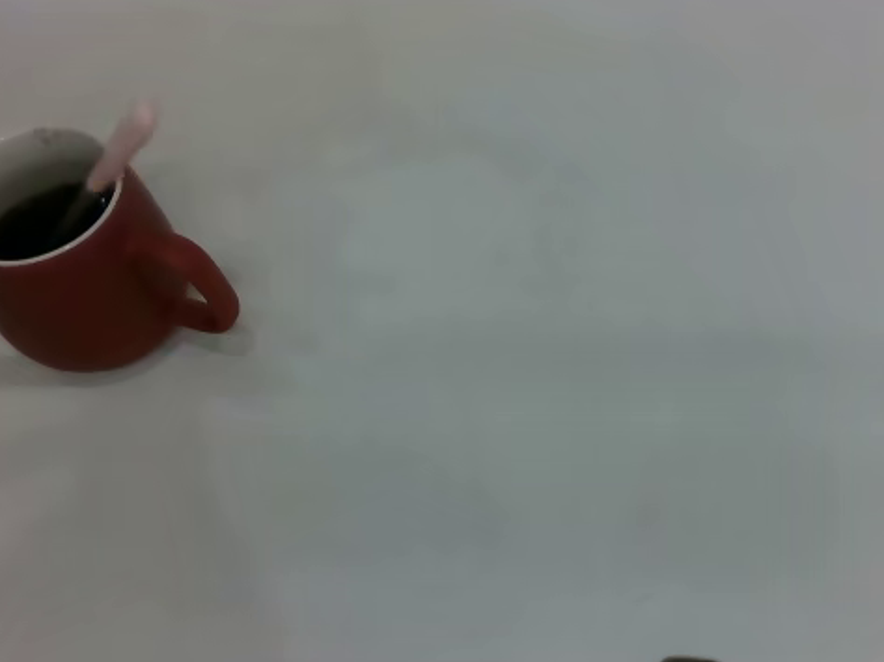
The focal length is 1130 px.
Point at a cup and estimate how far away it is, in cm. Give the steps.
Location: (90, 304)
Edge pixels: (0, 332), (150, 198)
Span in the image = sqrt((150 - 0)**2 + (332 - 198)**2) = 201 px
True span ~ 9.6 cm
Distance from the camera = focal length * true span / span in the image = 1130 * 9.6 / 201 = 54.0 cm
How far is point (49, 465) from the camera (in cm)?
54.8
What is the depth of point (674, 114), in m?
0.65
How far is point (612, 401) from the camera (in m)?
0.56
